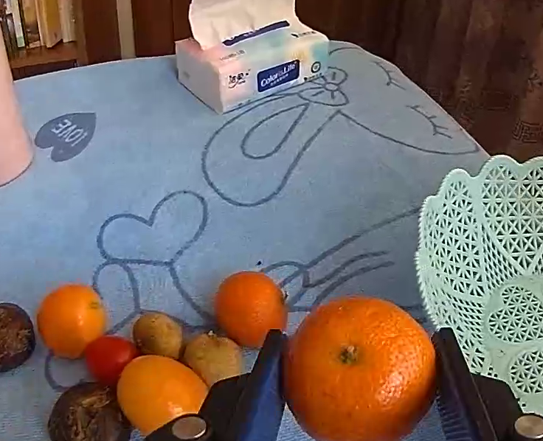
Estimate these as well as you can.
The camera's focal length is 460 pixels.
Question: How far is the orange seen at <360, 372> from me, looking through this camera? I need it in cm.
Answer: 9 cm

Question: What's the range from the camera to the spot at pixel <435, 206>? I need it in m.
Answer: 0.23 m

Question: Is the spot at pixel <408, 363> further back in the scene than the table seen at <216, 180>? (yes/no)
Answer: No

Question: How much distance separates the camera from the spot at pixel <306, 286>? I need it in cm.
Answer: 26 cm

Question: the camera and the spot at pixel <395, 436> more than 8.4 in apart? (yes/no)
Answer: No

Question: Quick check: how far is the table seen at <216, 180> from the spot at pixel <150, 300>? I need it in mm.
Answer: 108 mm

